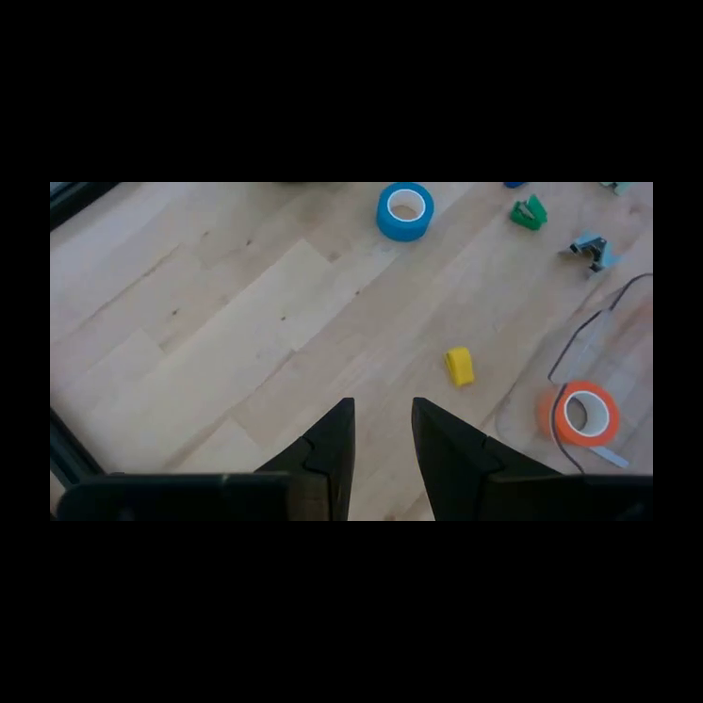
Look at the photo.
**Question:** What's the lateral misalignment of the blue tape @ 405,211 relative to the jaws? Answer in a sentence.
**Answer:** The horizontal offset in the image from the tool tip to the blue tape @ 405,211 is 4.9 centimeters right.

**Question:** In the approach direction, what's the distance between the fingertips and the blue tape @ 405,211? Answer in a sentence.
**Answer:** The remaining forward travel before the fingers are even with the blue tape @ 405,211 is 29.2 centimeters.

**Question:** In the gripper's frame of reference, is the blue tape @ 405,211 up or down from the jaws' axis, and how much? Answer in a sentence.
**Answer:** The up/down offset of the blue tape @ 405,211 from the tool axis, in the gripper frame, is 9.1 centimeters up.

